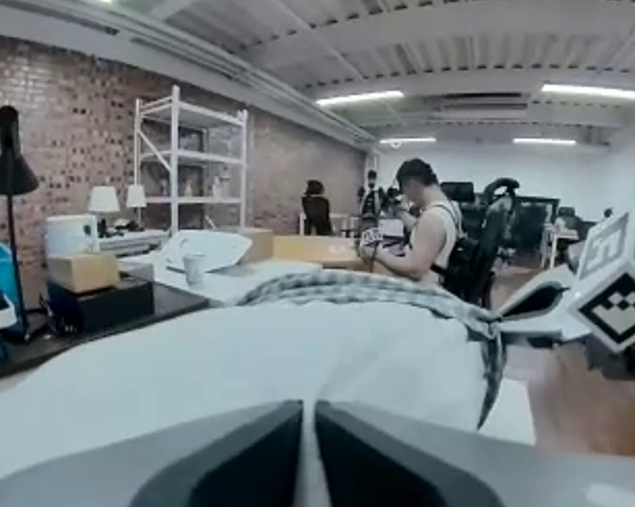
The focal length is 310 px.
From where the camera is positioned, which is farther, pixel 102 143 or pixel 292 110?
pixel 292 110

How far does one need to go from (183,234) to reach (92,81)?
2175 mm

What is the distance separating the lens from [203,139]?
3.461 metres

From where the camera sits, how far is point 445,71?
157.26 inches

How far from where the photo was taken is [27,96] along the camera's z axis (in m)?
1.755

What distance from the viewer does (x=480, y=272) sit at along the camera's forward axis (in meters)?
1.368

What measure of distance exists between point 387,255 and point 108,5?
2755 mm

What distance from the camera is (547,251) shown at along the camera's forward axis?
526.4 centimetres

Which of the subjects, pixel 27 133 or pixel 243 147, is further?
pixel 243 147

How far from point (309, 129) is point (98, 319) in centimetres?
544.3

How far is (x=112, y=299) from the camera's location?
0.650m

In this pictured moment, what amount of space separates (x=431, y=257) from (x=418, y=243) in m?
0.090

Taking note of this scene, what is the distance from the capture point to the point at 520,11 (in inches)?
84.56

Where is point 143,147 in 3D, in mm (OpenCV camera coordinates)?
(-1718, -1056, 2758)

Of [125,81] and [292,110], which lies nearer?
[125,81]

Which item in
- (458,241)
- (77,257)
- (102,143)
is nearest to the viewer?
(77,257)

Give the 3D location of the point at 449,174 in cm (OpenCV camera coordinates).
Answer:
(250.9, -147.7, 563.0)

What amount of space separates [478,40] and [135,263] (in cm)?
414.6

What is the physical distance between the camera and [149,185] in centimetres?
289.4

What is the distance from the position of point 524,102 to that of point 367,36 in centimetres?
330.7

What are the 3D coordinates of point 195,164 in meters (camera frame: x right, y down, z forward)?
(-1.418, -1.045, 3.416)

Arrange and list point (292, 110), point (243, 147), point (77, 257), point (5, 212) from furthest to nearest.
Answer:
point (292, 110), point (243, 147), point (5, 212), point (77, 257)

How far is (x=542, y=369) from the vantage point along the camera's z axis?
204.6 cm
